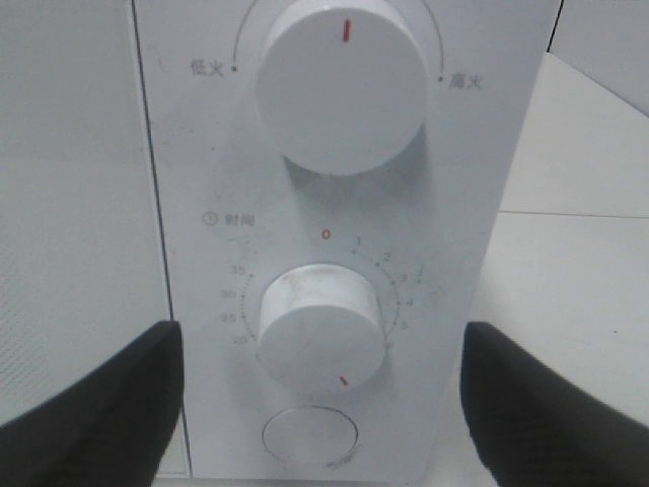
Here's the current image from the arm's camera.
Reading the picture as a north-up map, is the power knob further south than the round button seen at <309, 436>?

No.

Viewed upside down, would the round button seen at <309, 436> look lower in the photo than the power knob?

No.

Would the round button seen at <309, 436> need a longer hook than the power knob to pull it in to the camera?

Yes.

